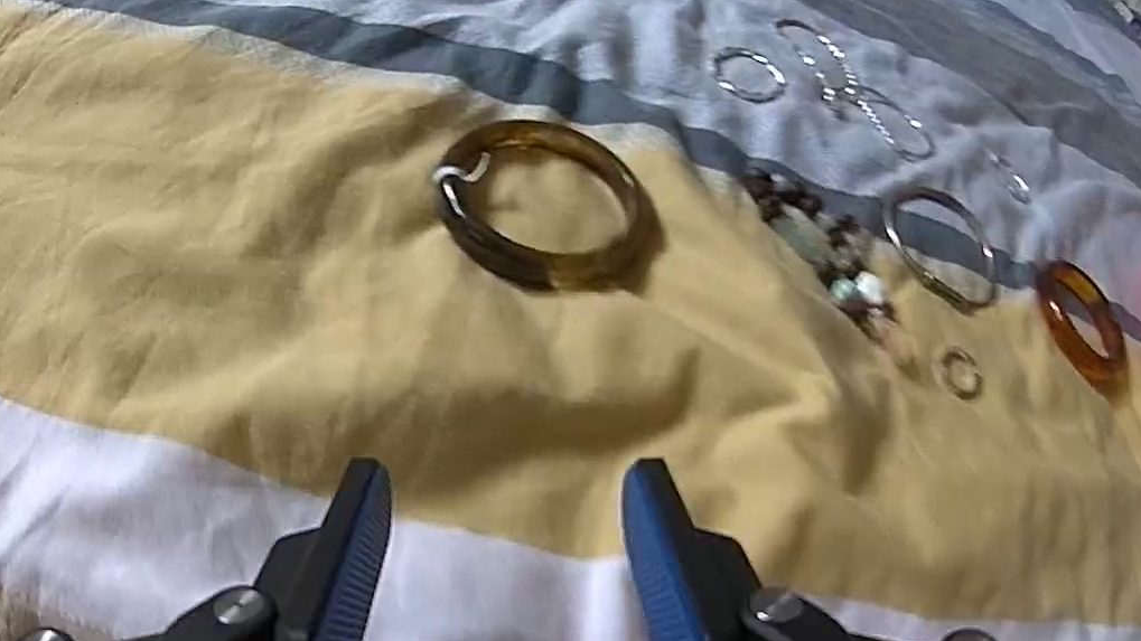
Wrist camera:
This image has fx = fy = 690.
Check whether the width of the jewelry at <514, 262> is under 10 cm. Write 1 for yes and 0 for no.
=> 1
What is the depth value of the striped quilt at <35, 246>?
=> 18.9 cm
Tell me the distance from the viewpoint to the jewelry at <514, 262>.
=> 22.0 cm
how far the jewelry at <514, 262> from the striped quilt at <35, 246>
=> 16.2 cm
